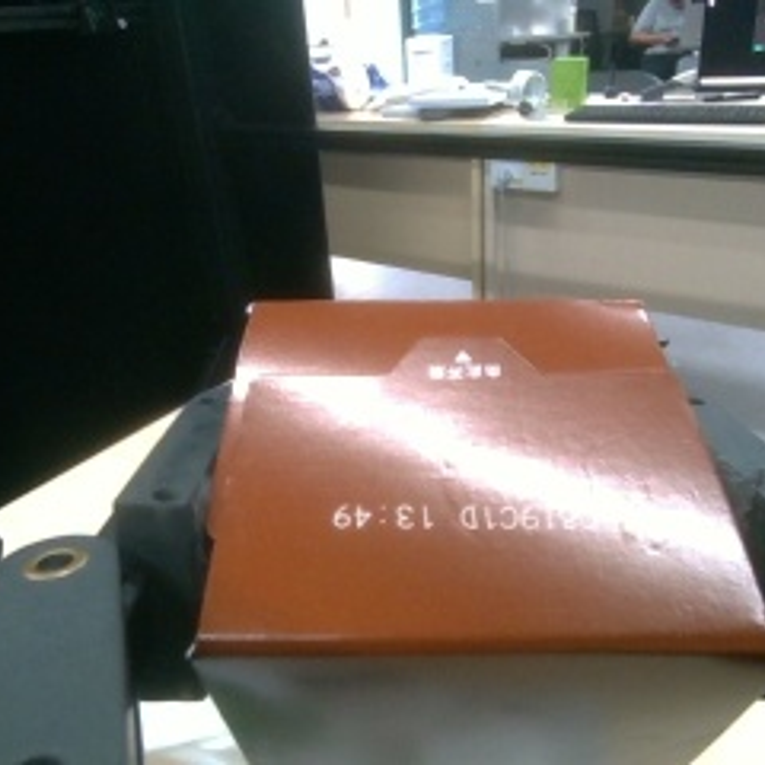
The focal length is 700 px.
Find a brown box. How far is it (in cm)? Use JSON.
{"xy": [482, 604], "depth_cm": 6.5}
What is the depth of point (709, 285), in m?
1.576
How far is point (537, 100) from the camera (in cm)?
175.9
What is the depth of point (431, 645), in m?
0.063
